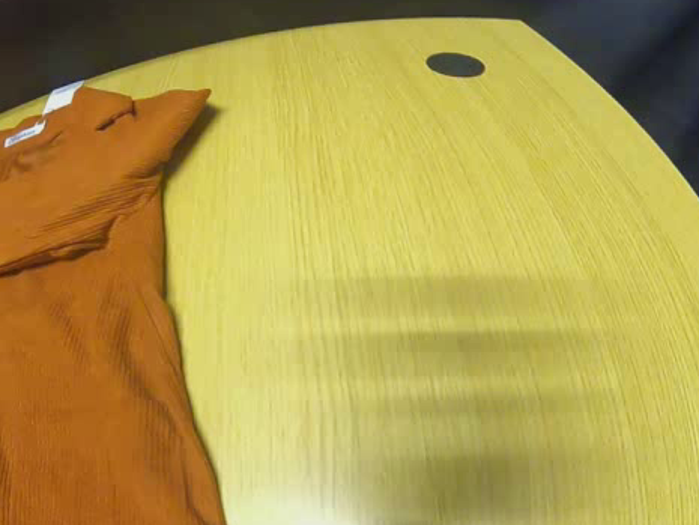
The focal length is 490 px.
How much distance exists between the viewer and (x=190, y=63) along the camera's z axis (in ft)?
1.671

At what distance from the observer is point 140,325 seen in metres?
0.268

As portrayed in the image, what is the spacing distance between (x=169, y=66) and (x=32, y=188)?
0.818ft

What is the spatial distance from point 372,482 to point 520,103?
0.375m

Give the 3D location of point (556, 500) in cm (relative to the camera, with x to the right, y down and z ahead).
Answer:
(11.1, 12.3, 19.8)

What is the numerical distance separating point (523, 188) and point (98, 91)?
43.2cm

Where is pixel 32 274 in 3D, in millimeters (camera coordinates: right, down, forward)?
(-235, 0, 306)

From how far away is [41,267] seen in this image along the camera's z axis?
312 millimetres

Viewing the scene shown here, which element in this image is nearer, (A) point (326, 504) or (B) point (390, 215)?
(A) point (326, 504)

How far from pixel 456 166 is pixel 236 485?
28.4 cm

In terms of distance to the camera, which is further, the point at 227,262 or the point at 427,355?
the point at 227,262

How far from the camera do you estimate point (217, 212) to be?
0.339 meters

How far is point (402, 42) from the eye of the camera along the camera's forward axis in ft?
1.612

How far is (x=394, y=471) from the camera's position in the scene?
0.215 m

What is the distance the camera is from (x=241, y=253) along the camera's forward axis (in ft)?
1.024

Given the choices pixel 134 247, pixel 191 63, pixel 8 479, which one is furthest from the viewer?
pixel 191 63

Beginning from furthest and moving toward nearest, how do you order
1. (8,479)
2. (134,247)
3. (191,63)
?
(191,63)
(134,247)
(8,479)

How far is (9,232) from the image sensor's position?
0.321 meters

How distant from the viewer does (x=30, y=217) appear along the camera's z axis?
332 mm

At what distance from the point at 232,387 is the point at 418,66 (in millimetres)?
391

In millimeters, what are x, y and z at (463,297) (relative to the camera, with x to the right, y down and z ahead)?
(67, 20, 277)

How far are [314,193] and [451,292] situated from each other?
5.03 inches
